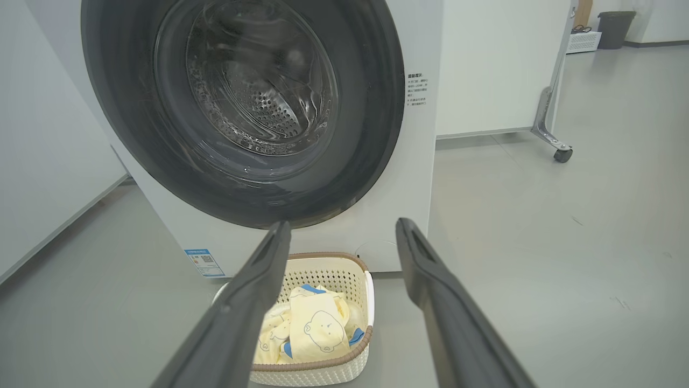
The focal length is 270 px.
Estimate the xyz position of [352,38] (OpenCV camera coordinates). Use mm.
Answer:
(12, -199, 343)

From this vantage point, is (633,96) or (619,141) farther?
(633,96)

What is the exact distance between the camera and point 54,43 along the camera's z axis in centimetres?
38.0

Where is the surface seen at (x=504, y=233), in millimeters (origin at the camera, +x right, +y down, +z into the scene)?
(448, 112, 742)

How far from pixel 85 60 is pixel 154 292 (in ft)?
1.991

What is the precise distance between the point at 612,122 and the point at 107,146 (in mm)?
2265

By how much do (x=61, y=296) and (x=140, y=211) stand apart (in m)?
0.397

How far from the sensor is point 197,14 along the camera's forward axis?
372mm

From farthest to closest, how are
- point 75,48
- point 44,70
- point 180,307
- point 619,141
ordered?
point 619,141 → point 44,70 → point 180,307 → point 75,48

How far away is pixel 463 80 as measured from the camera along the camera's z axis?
3.285ft

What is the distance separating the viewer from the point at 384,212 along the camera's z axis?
21.33 inches

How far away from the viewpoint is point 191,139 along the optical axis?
48.3 centimetres

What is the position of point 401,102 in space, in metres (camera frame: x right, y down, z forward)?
(0.079, -0.125, 0.367)

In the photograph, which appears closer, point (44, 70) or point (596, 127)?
point (44, 70)

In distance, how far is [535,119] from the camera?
108.1 centimetres

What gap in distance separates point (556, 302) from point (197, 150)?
793mm

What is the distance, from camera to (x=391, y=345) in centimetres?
54.1

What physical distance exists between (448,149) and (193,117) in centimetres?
100.8

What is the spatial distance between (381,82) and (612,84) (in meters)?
2.051

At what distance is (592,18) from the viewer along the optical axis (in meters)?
2.475

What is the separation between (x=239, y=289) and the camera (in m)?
0.077

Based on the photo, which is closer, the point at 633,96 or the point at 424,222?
the point at 424,222

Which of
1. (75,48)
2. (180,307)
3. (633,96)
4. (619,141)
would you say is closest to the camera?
(75,48)
